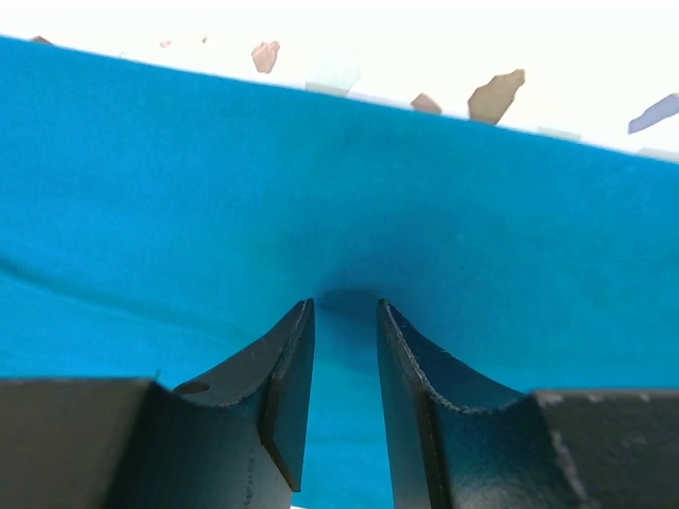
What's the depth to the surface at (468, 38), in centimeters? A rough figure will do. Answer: The depth is 12 cm.
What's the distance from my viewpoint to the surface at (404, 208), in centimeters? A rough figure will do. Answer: Its depth is about 14 cm.
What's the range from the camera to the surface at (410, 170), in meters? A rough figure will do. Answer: The camera is 0.14 m from the surface at (410, 170).
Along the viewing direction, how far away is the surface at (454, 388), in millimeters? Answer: 74 mm.
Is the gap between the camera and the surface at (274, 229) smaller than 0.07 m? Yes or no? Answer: no
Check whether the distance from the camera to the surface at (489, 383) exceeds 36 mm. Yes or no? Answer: yes
